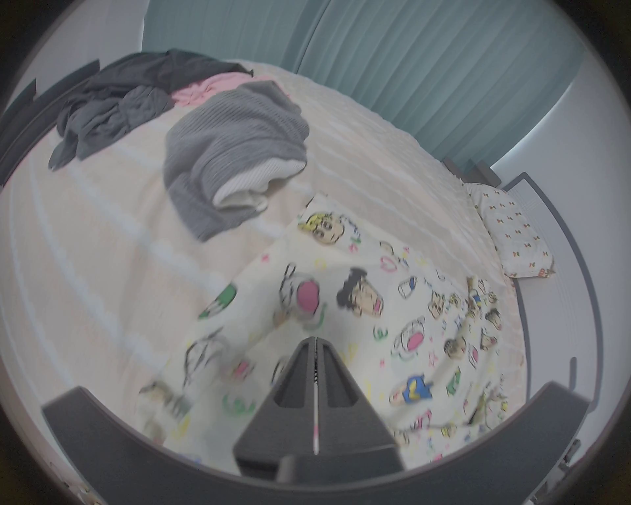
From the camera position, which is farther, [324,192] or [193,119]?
[324,192]

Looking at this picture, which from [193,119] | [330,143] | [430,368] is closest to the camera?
[193,119]

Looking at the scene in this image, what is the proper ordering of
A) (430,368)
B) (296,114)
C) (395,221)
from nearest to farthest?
(430,368), (296,114), (395,221)

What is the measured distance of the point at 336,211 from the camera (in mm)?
180

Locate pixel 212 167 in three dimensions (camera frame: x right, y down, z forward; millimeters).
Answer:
(-79, -66, 112)

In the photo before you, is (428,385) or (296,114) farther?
(296,114)

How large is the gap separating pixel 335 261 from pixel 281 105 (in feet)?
0.786

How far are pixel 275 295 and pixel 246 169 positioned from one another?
4.19 inches

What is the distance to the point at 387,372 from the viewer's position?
14.1 centimetres

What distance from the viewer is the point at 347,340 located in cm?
13.9

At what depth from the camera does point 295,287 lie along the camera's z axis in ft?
0.462

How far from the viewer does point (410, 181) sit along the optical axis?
0.362 metres

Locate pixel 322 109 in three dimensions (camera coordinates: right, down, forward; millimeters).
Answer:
(24, -426, 418)

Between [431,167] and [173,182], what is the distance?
34.93 inches

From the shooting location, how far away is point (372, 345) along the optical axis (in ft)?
0.482

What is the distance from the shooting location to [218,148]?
0.110 metres

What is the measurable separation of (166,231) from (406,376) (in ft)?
0.927

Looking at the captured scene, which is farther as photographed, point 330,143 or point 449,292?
point 330,143

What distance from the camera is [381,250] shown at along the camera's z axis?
186 millimetres

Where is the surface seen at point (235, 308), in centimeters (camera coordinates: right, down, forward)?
(-6.1, 4.2, 11.9)

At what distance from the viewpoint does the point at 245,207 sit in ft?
0.516

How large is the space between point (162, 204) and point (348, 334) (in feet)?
0.725

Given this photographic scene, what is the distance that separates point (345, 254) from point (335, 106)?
2.121 ft
